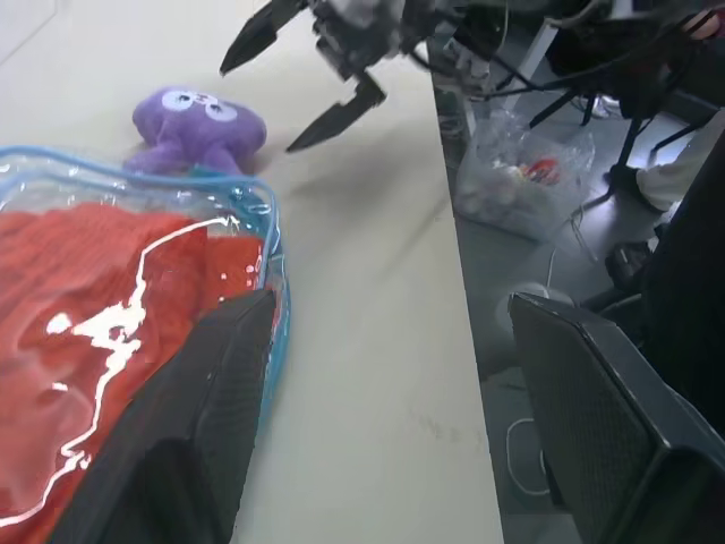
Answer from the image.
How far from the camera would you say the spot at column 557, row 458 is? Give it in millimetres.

76 millimetres

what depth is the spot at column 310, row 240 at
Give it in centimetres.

31.1 centimetres

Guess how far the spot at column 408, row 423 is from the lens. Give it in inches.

9.8 inches

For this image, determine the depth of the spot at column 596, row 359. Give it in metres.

0.069 metres

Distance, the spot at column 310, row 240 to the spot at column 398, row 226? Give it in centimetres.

7.2 centimetres

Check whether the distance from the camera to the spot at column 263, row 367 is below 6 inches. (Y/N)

Y

